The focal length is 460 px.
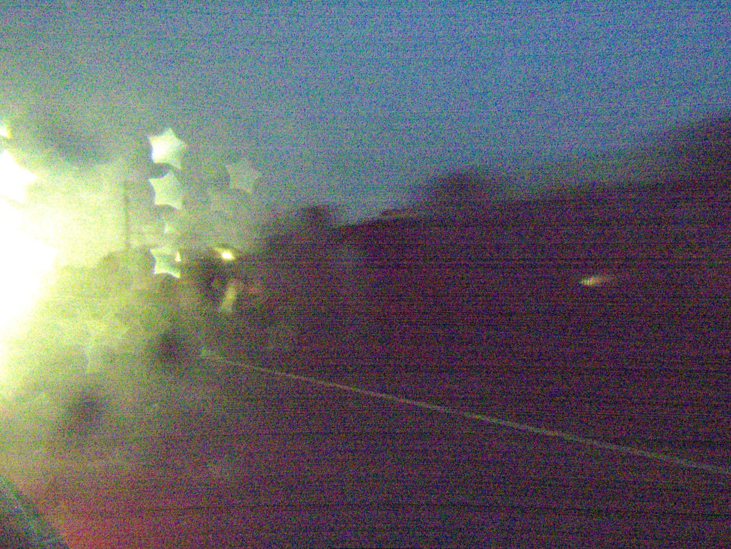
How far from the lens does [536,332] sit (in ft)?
19.9

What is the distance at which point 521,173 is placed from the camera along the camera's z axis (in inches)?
249

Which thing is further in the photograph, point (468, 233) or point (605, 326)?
point (468, 233)

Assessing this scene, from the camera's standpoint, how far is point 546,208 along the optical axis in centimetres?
603

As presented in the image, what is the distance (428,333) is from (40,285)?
33627 millimetres

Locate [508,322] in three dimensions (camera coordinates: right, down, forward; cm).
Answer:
(201, 65, 635)

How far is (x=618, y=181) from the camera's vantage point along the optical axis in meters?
5.60

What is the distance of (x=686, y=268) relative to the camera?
4.95 metres

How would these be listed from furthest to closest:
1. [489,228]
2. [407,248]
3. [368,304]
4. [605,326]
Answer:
[368,304] → [407,248] → [489,228] → [605,326]

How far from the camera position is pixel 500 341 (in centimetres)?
602

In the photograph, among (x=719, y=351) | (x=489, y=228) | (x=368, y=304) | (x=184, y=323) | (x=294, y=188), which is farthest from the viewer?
(x=184, y=323)

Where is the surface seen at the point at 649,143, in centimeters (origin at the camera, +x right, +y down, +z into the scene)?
(334, -149, 526)

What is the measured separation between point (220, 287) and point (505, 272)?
9.07m

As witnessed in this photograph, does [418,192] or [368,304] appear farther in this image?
[368,304]

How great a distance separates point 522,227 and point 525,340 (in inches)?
60.6

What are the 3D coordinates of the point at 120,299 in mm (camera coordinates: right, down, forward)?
(-10016, 1016, 18957)

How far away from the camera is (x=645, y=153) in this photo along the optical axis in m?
5.28

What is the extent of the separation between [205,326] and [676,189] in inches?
485

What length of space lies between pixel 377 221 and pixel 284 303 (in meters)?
3.10

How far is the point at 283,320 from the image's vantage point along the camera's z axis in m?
9.18

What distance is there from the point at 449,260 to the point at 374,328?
64.3 inches

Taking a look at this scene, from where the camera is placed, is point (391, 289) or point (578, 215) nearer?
point (578, 215)

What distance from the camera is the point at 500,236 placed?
6431 mm
